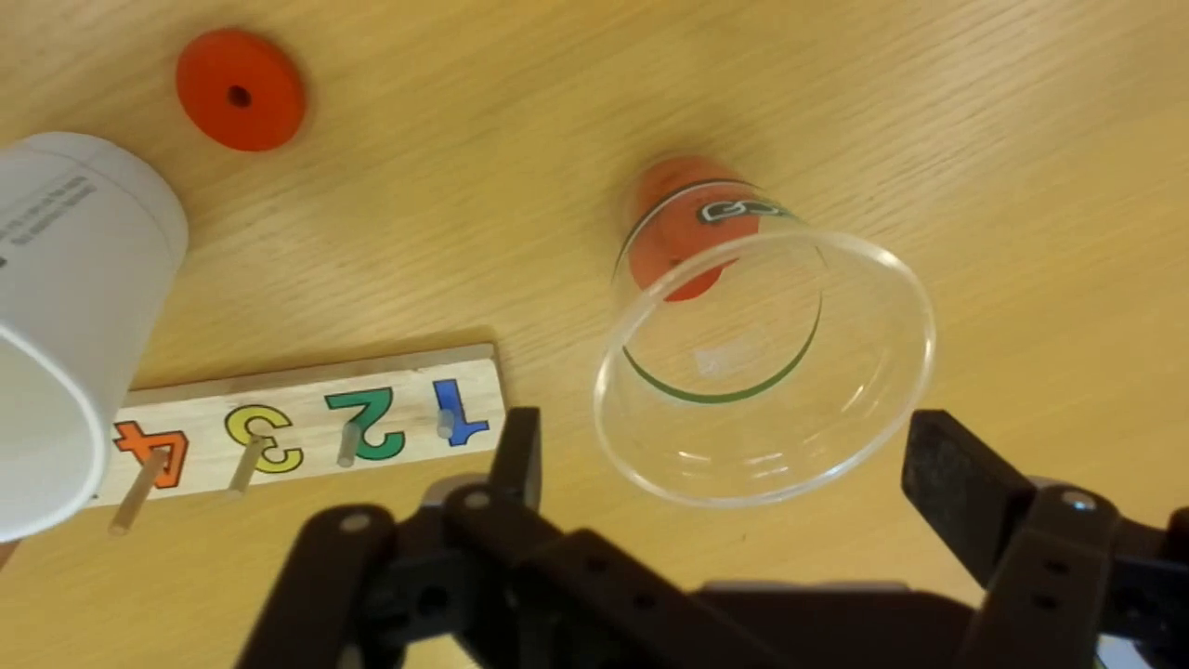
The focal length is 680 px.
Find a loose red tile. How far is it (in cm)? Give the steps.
Location: (242, 84)
Edges: (211, 138), (270, 40)
Apparent size = √((270 − 211)² + (138 − 40)²) = 114 px
Actual size ≈ 3.7 cm
Distance from the camera = focal length × actual size ÷ apparent size = 680 × 3.7 ÷ 114 = 22.1 cm
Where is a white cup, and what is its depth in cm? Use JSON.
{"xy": [102, 278], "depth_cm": 18.6}
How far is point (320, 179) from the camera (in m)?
0.25
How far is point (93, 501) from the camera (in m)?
0.31
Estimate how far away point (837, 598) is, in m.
0.09
